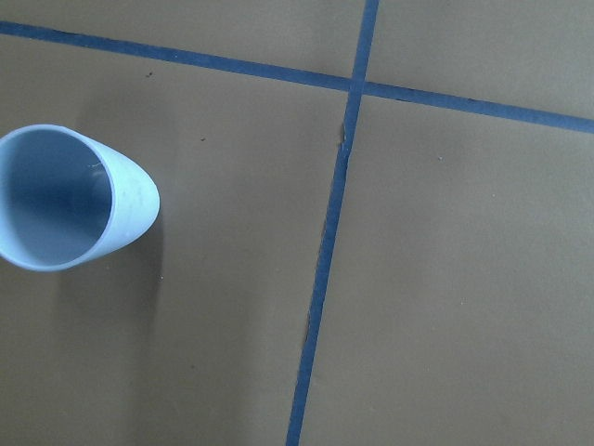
(1) Of the surface at x=64, y=263 and the surface at x=515, y=177, which one is farther from the camera?
Solution: surface at x=515, y=177
(2) If I'm looking through this camera, how far away is the surface at x=542, y=350 in centimetres? Just the number.
Solution: 33.0
(3) What's the depth to the surface at x=451, y=386 in centimetres? Just the number.
Solution: 33.2
(4) How long would a straight line from the surface at x=542, y=350 to the surface at x=451, y=386 be in centimetres? Just the number.
Solution: 7.5
(5) does the surface at x=431, y=304 exceed 81 centimeters in distance from the camera
(Y/N)
Solution: N.
(6) what is distance of the surface at x=245, y=240 to the camera
Use centimetres. Just the number.
Solution: 33.3
(7) What distance separates the surface at x=562, y=268 from the camera in centimetres? Just the number.
Solution: 32.9
